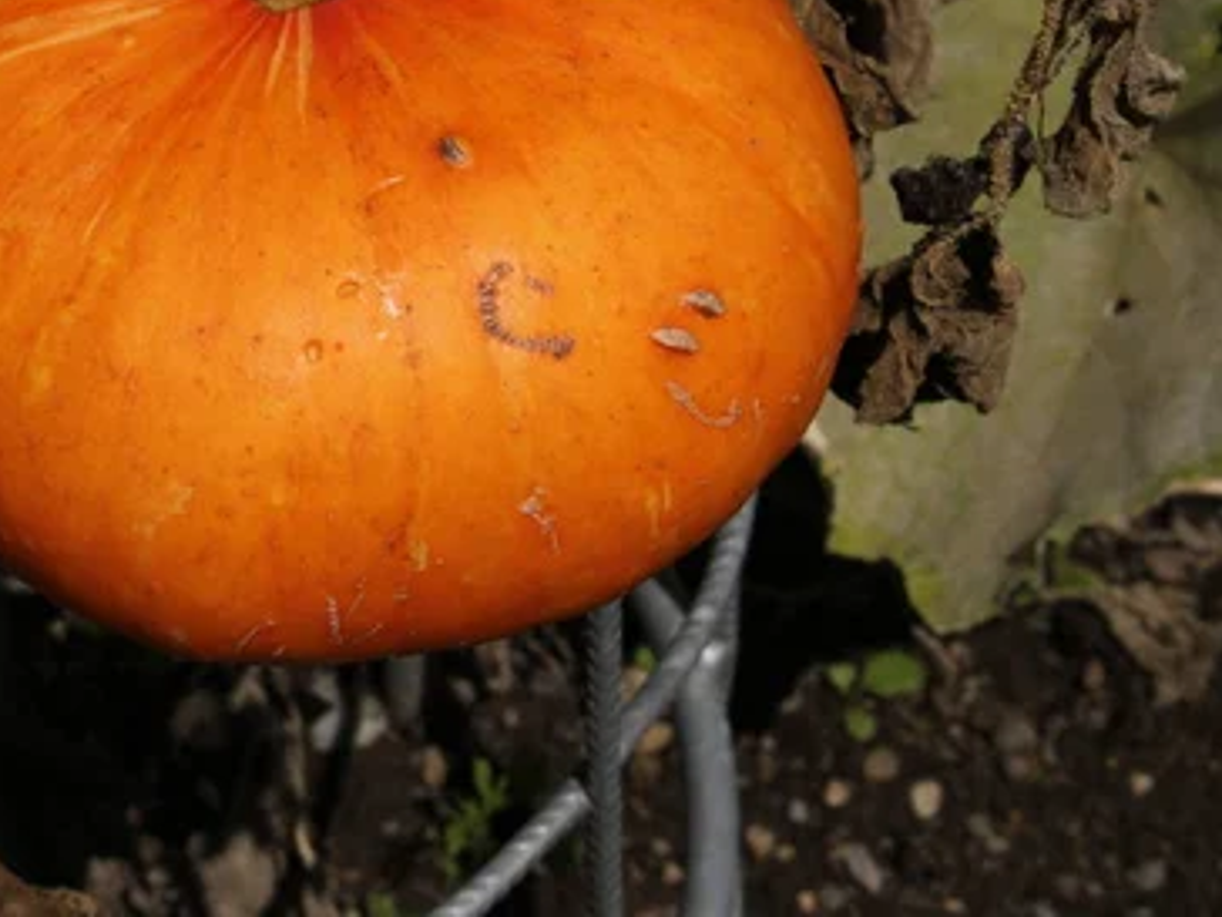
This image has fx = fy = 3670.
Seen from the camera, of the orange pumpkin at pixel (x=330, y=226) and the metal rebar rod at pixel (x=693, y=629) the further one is the metal rebar rod.
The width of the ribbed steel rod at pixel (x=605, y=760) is 0.007 m.
